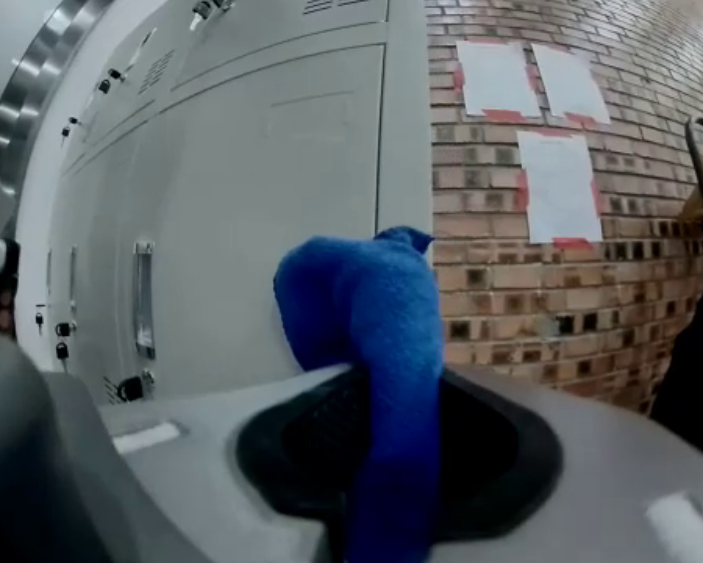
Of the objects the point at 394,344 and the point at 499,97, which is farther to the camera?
the point at 499,97

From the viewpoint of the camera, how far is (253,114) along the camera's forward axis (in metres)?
0.16

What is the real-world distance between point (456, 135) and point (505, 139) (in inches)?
5.02

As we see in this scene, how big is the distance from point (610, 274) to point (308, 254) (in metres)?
0.70

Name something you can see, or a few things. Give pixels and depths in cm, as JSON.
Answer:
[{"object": "blue cloth", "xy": [372, 365], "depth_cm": 9.4}]

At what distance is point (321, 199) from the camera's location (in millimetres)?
140

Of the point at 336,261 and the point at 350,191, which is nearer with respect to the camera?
the point at 336,261

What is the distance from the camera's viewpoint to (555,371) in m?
0.43

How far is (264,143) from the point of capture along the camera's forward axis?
0.504 ft

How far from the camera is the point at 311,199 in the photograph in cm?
14.2

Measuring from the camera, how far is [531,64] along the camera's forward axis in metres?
0.38

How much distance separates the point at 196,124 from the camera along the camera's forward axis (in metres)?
0.18

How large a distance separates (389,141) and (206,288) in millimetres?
166

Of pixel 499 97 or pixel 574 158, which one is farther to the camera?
pixel 499 97

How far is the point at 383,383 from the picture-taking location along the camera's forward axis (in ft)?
0.30

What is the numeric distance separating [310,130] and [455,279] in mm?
458

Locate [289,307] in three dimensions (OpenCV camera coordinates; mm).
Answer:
(-32, 13, 123)

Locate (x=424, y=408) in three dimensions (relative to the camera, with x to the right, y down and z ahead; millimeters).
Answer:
(27, 52, 88)
